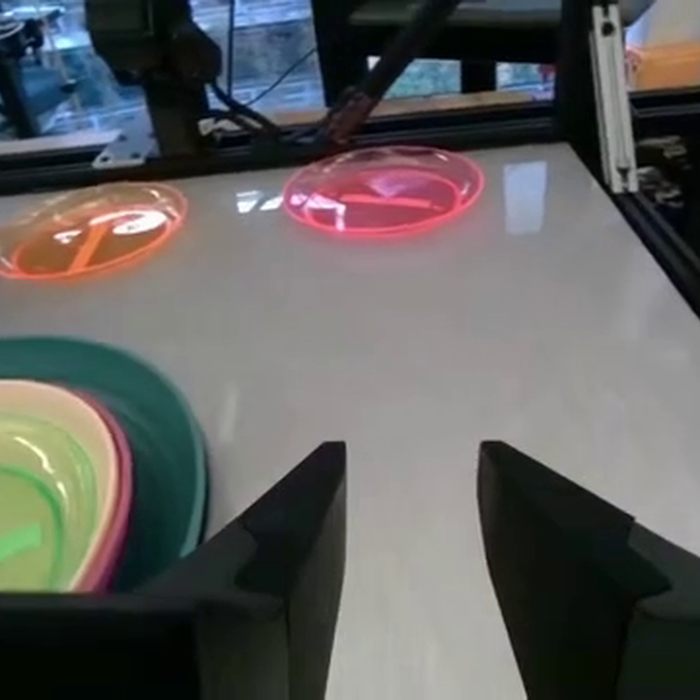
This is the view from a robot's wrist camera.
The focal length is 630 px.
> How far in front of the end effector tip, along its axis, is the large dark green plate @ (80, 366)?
18.9 centimeters
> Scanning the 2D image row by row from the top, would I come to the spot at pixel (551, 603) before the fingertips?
no
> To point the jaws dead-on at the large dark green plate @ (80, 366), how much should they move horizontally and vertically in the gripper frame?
14.3 centimeters left, 5.4 centimeters down
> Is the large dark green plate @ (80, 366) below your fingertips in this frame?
no
